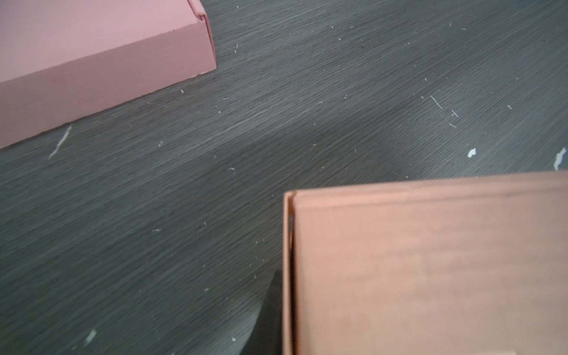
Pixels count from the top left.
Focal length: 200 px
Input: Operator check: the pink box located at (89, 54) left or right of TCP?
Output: left
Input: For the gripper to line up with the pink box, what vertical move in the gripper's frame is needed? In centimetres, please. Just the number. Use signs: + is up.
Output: +9.1
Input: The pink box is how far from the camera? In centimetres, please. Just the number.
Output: 11.0
